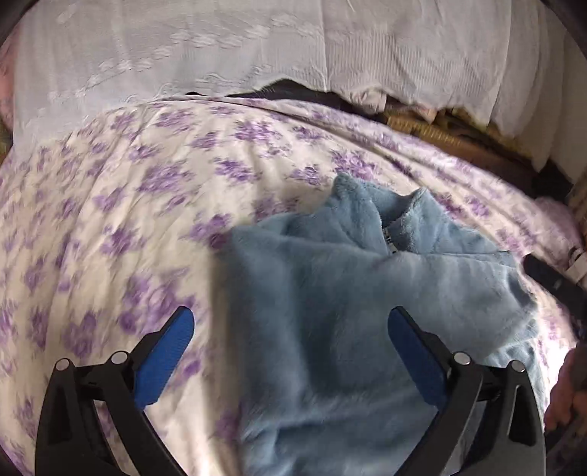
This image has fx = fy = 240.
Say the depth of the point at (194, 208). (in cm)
approx. 22.5 cm
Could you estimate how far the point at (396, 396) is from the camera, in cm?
approx. 12.4 cm
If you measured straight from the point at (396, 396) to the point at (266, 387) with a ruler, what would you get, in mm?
approx. 91 mm
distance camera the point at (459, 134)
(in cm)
approx. 48.6 cm
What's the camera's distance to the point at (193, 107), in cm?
approx. 36.3 cm
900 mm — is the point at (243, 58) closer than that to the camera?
yes
